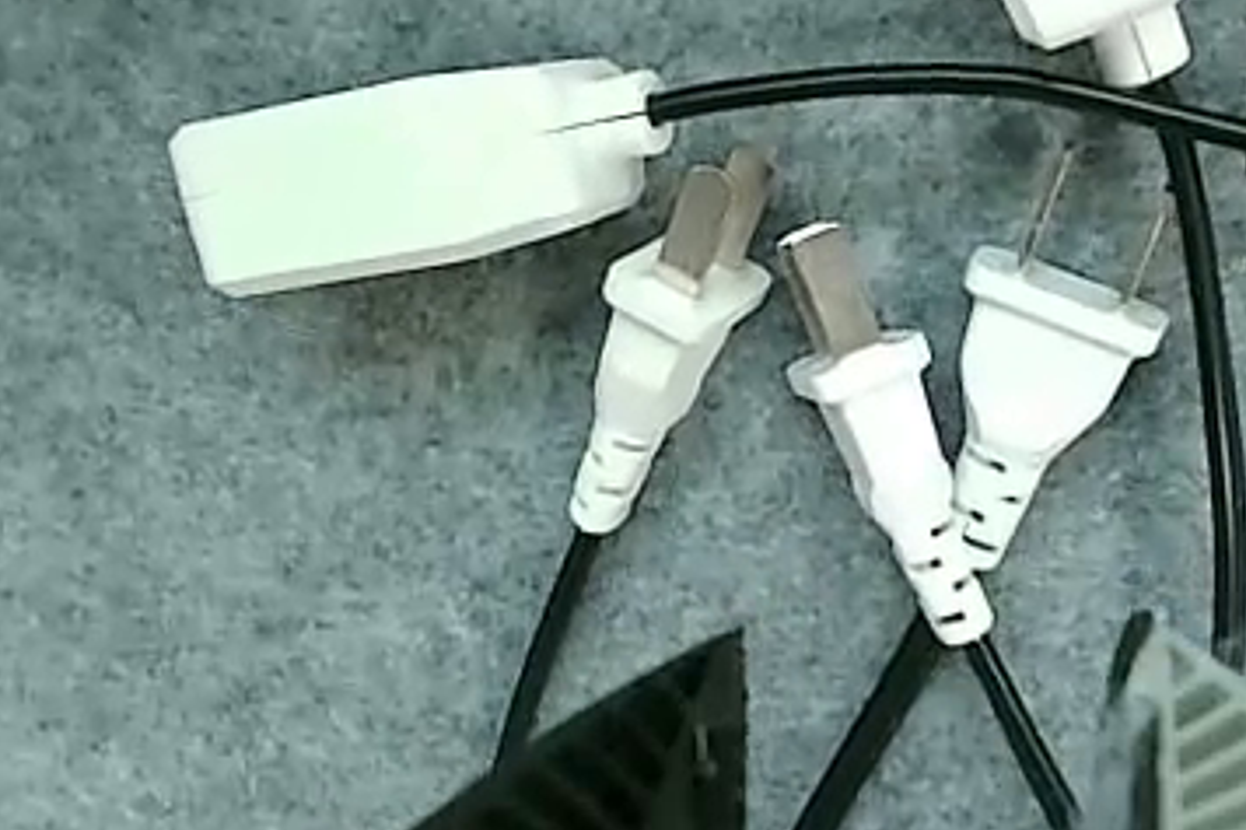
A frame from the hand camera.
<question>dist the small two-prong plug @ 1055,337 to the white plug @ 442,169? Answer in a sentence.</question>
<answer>Going straight from the small two-prong plug @ 1055,337 to the white plug @ 442,169 covers 7.1 centimeters.</answer>
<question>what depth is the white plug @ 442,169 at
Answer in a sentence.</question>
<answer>The distance from the camera to the white plug @ 442,169 is 17.2 centimeters.</answer>
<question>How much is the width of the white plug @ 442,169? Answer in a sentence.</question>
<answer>Measured across, the white plug @ 442,169 comes to 1.9 centimeters.</answer>
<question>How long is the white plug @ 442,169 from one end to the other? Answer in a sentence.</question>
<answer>End to end, the white plug @ 442,169 spans about 5.4 centimeters.</answer>
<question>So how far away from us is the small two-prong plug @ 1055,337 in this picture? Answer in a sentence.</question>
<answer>The distance between the lens and the small two-prong plug @ 1055,337 is 18.1 centimeters.</answer>
